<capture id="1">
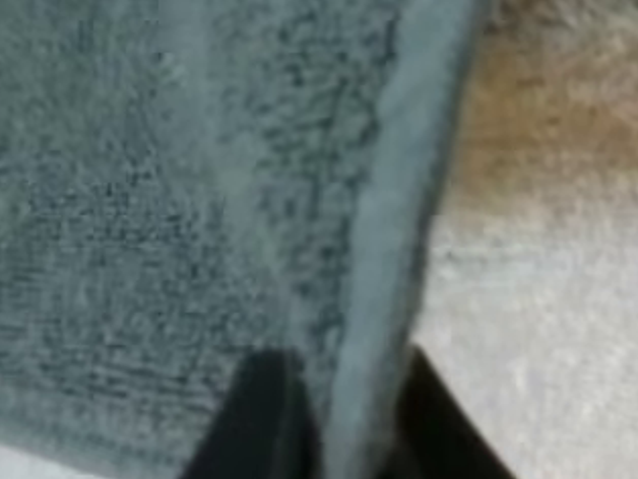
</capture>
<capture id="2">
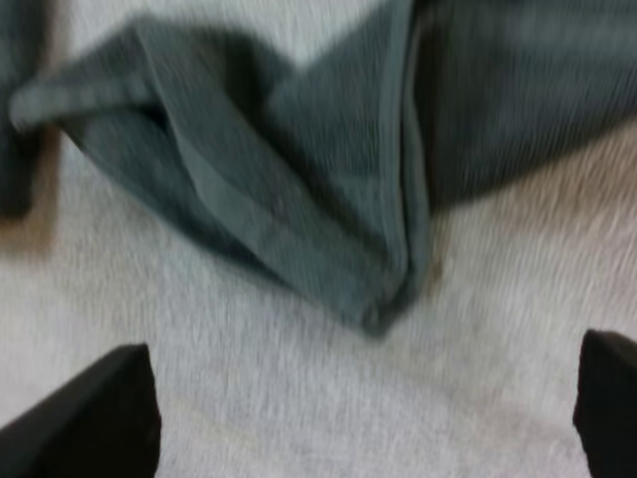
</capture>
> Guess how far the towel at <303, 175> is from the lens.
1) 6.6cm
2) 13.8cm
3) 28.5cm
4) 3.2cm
3
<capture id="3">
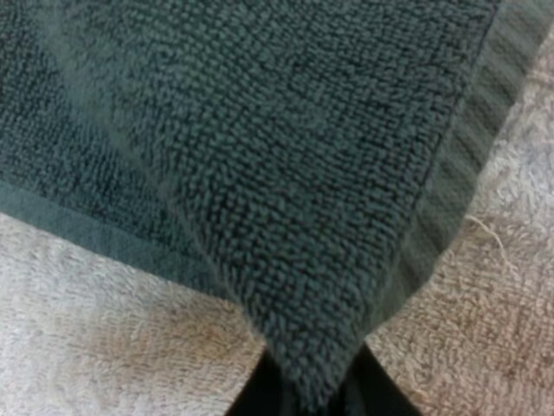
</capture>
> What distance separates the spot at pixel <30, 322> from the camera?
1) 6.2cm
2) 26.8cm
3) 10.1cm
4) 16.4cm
4
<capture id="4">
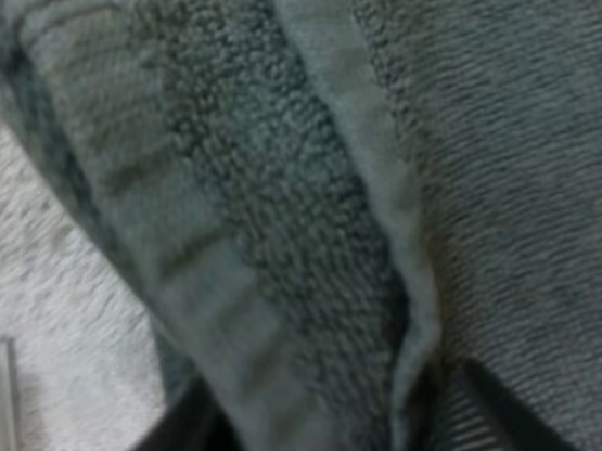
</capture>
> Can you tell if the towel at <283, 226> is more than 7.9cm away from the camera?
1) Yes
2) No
1
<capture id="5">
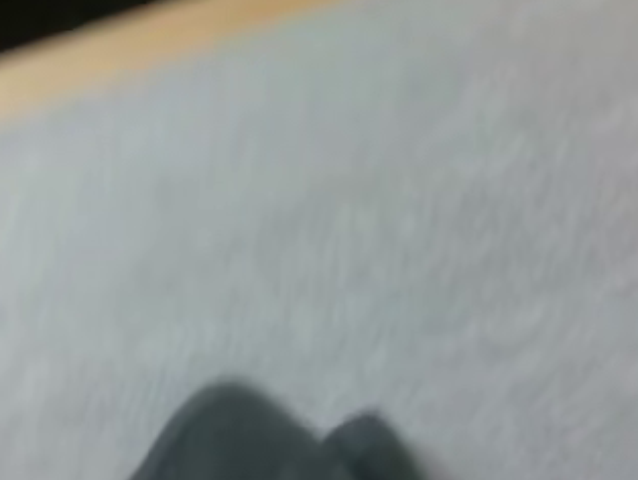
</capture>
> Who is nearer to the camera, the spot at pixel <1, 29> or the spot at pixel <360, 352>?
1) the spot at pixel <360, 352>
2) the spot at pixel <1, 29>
1
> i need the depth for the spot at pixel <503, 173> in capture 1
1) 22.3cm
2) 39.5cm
1
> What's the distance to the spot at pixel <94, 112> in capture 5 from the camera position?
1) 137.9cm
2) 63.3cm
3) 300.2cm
2
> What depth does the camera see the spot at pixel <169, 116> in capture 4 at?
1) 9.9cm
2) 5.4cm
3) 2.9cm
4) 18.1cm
1
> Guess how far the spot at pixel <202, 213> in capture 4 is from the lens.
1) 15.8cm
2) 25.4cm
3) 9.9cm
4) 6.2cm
3
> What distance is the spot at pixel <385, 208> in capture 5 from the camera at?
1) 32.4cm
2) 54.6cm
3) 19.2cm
2
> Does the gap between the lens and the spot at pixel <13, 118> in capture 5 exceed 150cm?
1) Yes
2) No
2
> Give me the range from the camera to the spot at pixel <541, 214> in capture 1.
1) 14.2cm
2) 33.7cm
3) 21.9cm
3
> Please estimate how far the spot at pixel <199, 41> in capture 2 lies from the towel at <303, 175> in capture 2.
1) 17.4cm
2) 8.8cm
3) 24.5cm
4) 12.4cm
2
